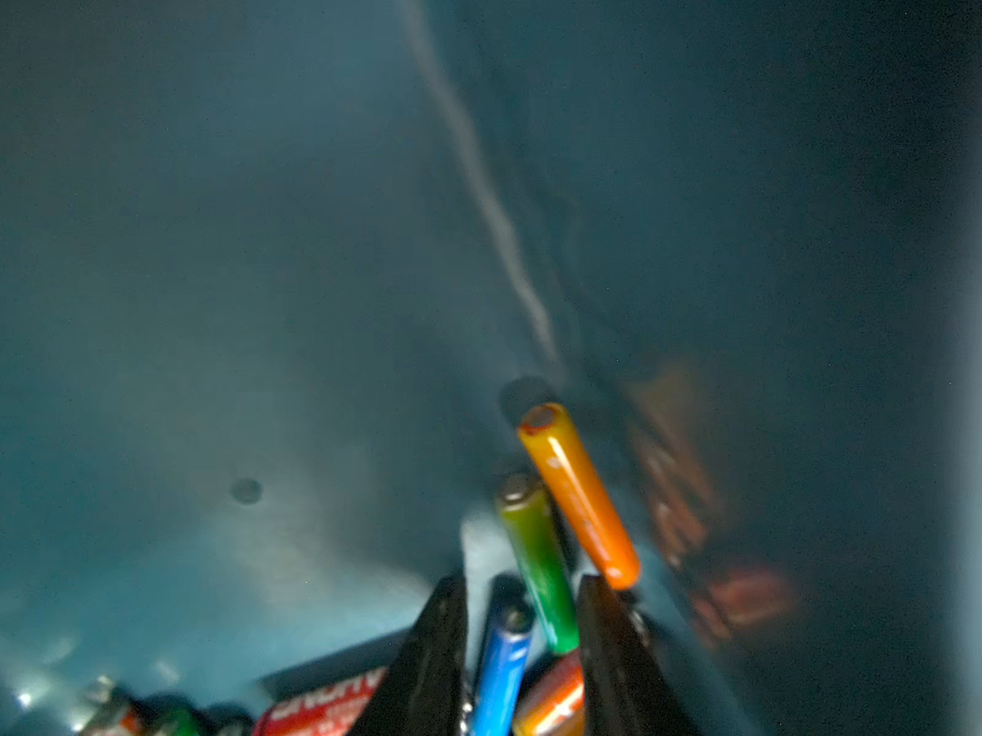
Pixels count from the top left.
- I'm about to grab the tilted green battery located at (x=538, y=568). How wide is it in inches?
- About 0.4 inches.
- length the tilted green battery located at (x=538, y=568) please
Answer in inches.
- Roughly 1.6 inches.
- how far apart the tilted green battery located at (x=538, y=568) and the blue battery located at (x=501, y=670)
Answer in inches.
- About 1.1 inches.
- distance from camera to the blue battery located at (x=501, y=670) in inches?
- The blue battery located at (x=501, y=670) sits about 3.8 inches away.
